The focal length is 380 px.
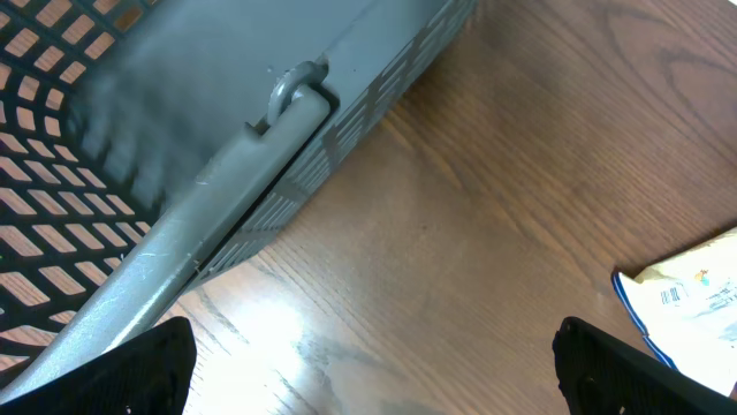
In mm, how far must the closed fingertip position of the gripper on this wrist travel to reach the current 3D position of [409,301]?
284

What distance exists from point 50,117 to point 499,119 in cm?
43.2

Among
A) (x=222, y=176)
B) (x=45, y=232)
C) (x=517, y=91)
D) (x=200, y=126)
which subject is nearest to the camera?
(x=222, y=176)

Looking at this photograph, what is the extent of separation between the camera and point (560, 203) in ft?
1.255

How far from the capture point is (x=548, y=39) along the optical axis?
15.72 inches

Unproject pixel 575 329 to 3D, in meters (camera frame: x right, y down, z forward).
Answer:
(0.047, 0.028, 0.085)

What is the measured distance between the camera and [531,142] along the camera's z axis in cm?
38.8

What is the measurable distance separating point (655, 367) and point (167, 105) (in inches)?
16.01

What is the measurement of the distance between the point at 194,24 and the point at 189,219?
356mm

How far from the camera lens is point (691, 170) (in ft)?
1.273

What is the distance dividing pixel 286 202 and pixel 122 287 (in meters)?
0.160

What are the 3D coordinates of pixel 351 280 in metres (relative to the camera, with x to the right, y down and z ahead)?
(-0.019, 0.072, 0.371)

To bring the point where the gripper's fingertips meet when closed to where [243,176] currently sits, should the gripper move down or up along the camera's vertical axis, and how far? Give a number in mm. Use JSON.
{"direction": "up", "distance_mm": 42}

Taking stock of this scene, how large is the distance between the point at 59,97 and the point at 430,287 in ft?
1.312

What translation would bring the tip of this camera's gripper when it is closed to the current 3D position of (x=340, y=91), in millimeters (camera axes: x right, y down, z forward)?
(-8, -68, 17)

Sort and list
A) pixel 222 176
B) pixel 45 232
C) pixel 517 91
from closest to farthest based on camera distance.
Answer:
pixel 222 176
pixel 45 232
pixel 517 91

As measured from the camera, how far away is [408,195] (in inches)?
14.97

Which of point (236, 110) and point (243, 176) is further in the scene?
point (236, 110)

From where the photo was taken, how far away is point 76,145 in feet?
1.152

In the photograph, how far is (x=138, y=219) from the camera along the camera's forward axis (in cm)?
32.5

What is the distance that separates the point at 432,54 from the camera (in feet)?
1.079

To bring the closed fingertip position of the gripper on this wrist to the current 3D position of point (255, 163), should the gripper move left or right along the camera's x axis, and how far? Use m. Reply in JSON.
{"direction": "left", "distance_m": 0.030}

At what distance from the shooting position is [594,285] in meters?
0.375

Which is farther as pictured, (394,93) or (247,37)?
(247,37)

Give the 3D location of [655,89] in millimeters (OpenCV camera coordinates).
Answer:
(305, -127, 396)

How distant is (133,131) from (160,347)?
1.130 feet

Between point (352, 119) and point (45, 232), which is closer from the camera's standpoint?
point (352, 119)
